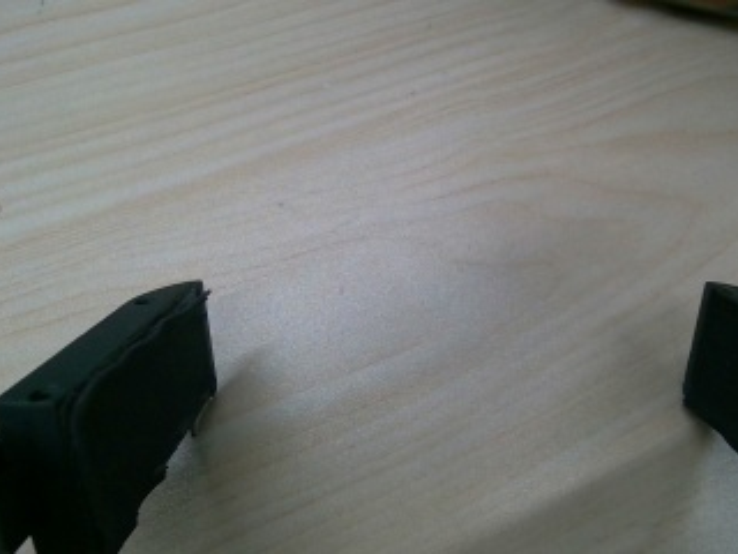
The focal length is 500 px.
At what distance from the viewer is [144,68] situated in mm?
148

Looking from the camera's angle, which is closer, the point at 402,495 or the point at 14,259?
the point at 402,495

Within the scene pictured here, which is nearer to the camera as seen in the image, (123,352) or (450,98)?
(123,352)

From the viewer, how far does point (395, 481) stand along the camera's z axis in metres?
0.091

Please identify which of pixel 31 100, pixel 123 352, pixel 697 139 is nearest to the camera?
pixel 123 352

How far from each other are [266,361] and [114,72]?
0.333 feet

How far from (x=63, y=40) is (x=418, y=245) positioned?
12.9 cm

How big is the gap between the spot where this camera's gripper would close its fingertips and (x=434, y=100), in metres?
0.058

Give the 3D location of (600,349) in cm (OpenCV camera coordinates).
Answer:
(4.7, 1.5, 9.9)

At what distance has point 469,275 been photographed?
109mm

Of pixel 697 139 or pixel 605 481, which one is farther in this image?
pixel 697 139

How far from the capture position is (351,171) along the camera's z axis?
4.87 inches

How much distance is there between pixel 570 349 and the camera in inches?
3.91

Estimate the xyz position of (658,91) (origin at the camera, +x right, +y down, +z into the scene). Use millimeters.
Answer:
(77, -50, 128)

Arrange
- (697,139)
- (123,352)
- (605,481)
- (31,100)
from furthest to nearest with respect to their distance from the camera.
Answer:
1. (31,100)
2. (697,139)
3. (605,481)
4. (123,352)

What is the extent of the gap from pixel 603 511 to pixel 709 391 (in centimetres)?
2.8

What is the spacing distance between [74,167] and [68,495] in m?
0.100

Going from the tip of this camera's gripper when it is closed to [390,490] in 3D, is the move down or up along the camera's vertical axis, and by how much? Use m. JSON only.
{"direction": "down", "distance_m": 0.031}

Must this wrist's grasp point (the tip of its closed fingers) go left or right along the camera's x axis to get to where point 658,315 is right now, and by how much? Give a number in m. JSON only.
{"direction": "right", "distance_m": 0.043}

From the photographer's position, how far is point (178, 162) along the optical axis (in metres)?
0.130

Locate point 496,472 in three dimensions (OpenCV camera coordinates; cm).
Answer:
(2.4, 3.6, 9.0)

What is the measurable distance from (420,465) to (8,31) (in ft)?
0.580

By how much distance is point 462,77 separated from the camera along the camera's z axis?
135 millimetres

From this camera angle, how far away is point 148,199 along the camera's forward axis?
0.411 feet

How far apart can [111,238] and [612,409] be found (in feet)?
0.380

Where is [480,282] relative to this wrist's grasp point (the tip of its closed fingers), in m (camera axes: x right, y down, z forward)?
(0.007, -0.006, -0.005)

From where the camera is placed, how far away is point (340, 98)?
0.135 metres
